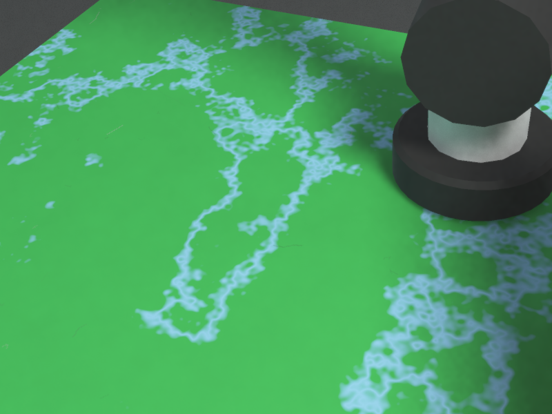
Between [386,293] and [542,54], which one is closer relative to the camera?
[542,54]

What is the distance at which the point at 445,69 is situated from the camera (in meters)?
0.511

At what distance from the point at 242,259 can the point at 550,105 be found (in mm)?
287

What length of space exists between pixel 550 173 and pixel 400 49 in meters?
0.232

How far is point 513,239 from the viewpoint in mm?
557

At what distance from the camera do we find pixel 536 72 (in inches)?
19.39

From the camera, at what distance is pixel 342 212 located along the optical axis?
591mm

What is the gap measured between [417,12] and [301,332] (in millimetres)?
208

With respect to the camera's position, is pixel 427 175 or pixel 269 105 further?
pixel 269 105

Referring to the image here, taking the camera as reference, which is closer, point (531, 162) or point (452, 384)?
point (452, 384)

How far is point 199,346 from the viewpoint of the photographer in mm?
509

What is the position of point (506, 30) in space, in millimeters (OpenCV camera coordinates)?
(132, -101, 482)

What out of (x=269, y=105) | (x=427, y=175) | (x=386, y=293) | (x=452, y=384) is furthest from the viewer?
(x=269, y=105)

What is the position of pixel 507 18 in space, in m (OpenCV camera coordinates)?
(0.131, -0.107, 0.477)

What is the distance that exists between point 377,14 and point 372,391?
2.335m

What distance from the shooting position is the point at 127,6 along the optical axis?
0.856 metres

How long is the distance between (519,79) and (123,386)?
0.969 feet

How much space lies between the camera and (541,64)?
488mm

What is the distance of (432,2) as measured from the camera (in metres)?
0.495

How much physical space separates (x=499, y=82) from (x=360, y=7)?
2291 mm

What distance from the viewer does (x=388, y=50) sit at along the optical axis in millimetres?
751

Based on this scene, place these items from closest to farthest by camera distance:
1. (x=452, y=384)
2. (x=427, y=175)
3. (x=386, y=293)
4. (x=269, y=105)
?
1. (x=452, y=384)
2. (x=386, y=293)
3. (x=427, y=175)
4. (x=269, y=105)

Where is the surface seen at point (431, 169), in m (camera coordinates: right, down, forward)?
(0.104, -0.025, 0.564)
